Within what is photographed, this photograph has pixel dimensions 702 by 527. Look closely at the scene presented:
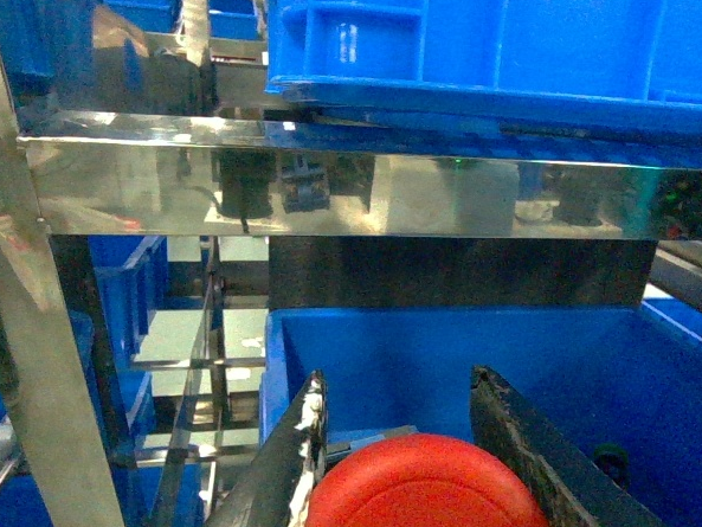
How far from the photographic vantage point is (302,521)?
2.59 inches

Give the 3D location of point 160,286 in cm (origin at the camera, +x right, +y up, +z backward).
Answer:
(-35.1, -4.2, -88.1)

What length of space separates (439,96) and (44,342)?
0.185 m

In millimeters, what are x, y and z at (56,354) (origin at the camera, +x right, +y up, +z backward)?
(-123, -38, -199)

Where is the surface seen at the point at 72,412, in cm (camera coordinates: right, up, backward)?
(-12.6, -6.8, -21.5)

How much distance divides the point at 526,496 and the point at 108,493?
250mm

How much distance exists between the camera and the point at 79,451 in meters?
0.228

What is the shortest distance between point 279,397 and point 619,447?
0.417m

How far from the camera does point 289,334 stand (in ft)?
1.689

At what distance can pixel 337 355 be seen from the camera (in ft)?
1.757

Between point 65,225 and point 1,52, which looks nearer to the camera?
point 1,52

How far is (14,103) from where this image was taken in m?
0.152

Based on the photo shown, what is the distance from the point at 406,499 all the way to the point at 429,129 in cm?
17.8

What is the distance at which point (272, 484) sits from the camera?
0.064 m

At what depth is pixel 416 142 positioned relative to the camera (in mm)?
195

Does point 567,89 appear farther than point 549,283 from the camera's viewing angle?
No

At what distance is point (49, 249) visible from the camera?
17.6 cm

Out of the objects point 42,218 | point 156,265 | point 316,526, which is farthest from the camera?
point 156,265

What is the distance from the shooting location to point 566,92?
18.6 cm

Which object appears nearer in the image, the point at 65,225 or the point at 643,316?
the point at 65,225

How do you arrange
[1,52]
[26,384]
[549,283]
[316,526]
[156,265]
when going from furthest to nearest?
[156,265] → [549,283] → [26,384] → [1,52] → [316,526]

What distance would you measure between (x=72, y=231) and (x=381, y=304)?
15.69 inches
